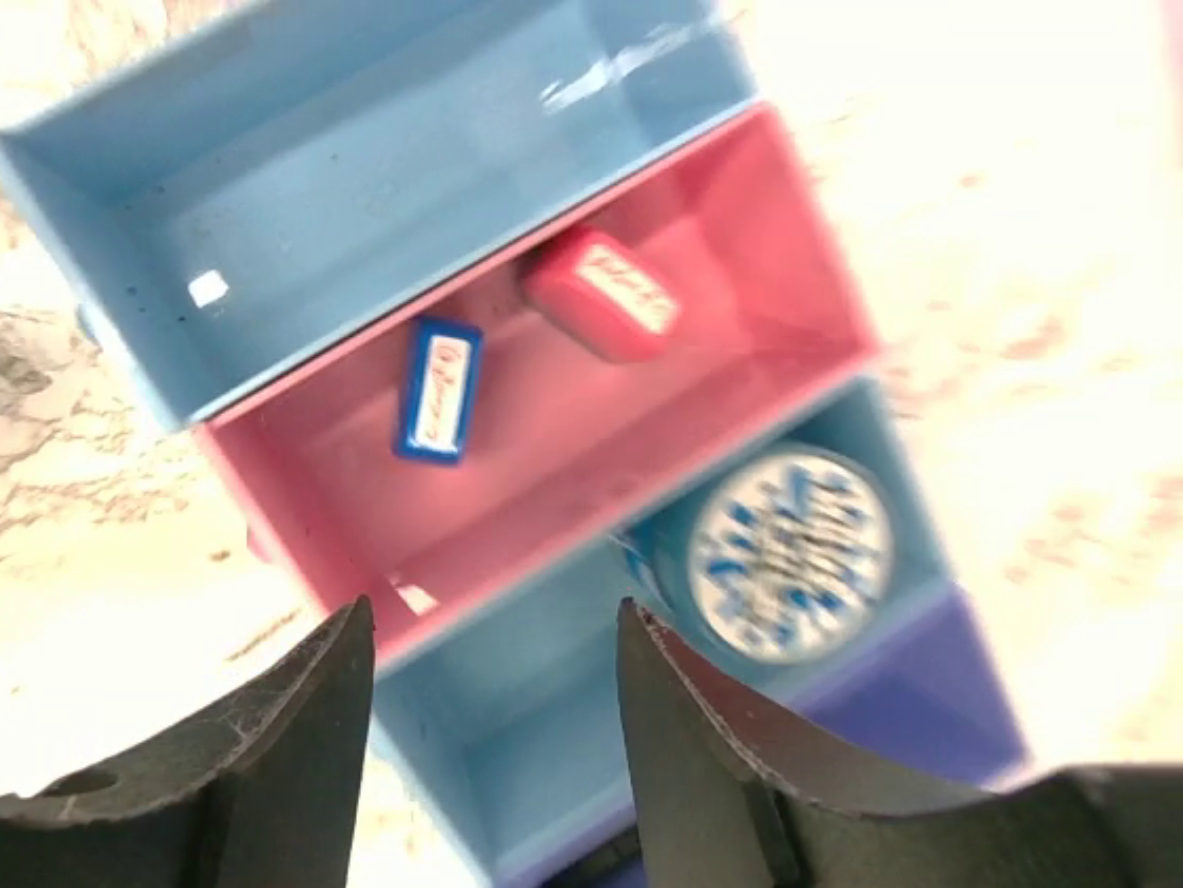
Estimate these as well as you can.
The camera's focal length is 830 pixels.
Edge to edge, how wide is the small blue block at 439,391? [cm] Best guess: 1.9 cm.
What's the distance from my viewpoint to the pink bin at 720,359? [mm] About 287 mm from the camera.
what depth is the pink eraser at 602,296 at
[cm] Its depth is about 22.4 cm.
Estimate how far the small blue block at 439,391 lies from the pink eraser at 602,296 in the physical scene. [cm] Roughly 5.1 cm in a straight line.
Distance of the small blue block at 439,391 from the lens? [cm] The camera is 22.0 cm from the small blue block at 439,391.
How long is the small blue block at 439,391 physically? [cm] About 3.7 cm, I think.
